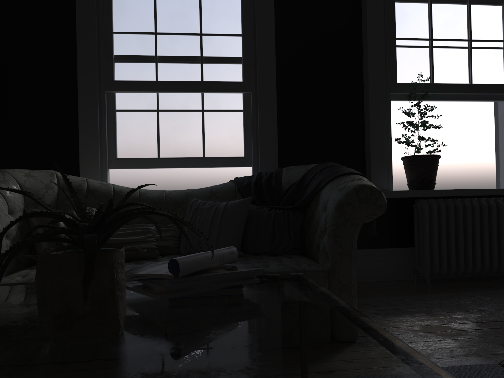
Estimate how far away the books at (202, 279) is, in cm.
140.9
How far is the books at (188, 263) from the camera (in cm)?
139.0
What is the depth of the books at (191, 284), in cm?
141.3
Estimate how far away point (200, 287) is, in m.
1.411
